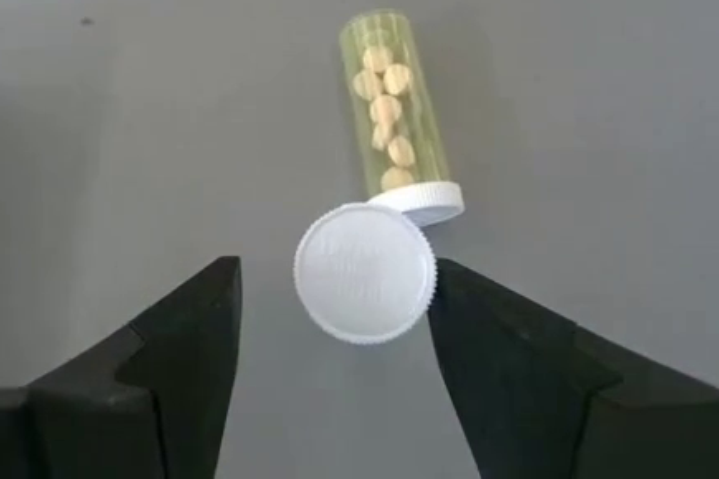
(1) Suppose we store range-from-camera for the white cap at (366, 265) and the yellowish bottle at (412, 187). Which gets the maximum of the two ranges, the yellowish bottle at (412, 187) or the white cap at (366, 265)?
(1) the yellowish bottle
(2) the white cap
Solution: (1)
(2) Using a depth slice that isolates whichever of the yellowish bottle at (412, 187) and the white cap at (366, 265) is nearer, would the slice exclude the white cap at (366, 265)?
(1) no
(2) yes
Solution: (1)
